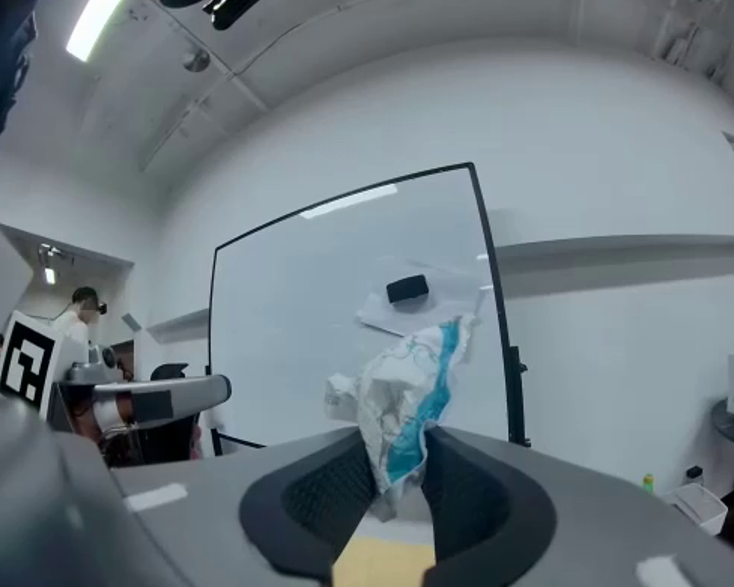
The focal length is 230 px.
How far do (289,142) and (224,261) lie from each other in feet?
2.973

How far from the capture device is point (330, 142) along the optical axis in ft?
3.939

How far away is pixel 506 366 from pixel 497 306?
15.6 centimetres

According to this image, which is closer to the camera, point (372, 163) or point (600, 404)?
point (600, 404)

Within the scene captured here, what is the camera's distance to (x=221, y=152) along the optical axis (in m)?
1.869

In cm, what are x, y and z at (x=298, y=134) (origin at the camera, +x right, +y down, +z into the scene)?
(-47.0, -103.5, 136.4)

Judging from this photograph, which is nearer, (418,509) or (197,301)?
(418,509)

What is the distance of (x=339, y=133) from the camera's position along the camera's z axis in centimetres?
119.3

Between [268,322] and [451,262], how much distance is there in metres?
0.668

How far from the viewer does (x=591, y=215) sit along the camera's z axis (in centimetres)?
56.7

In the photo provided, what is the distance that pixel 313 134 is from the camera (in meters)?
1.291

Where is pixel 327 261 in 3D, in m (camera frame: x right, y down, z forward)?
(-0.133, -0.108, 0.767)

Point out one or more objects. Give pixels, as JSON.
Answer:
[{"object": "packet", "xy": [402, 384]}]

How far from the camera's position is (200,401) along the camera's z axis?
15.1 centimetres

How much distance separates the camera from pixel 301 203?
1157mm

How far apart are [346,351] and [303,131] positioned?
57.05 inches

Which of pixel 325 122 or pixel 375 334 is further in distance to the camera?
pixel 325 122

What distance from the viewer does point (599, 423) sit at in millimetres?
498
